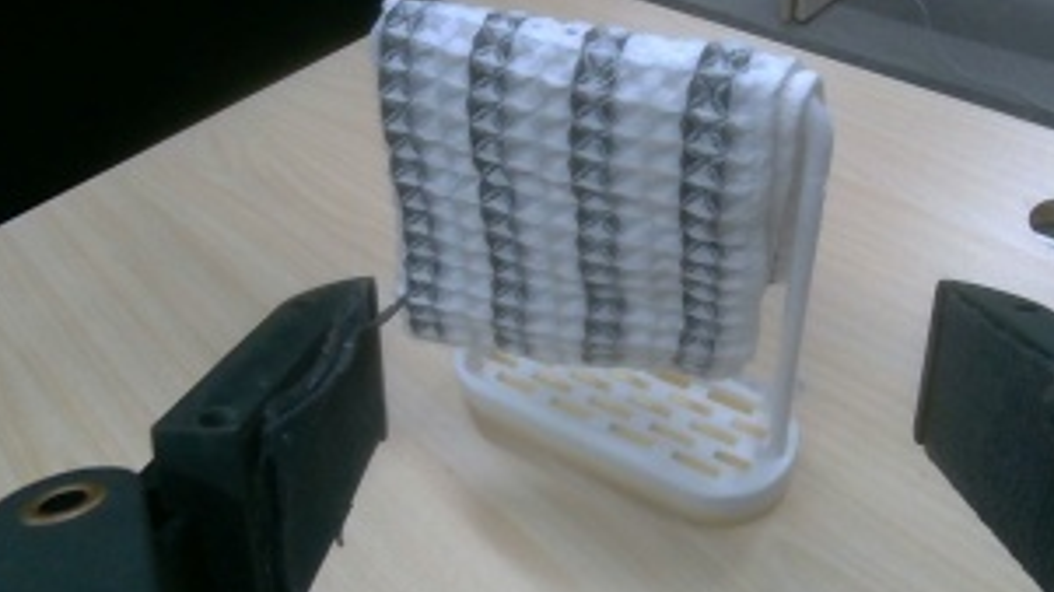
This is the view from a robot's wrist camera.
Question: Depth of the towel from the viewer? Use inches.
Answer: 9.0in, roughly.

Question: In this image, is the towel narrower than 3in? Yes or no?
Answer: no

